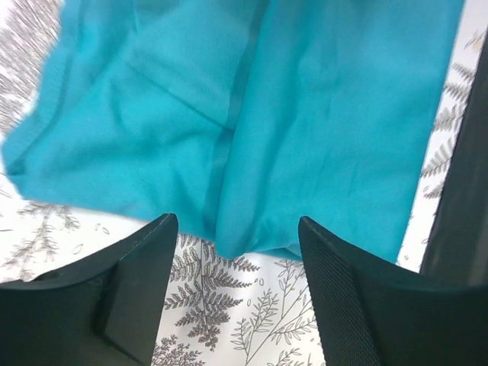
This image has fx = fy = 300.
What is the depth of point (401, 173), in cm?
21.1
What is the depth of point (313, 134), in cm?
18.6
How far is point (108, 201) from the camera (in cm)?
17.7
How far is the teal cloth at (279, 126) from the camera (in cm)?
19.6
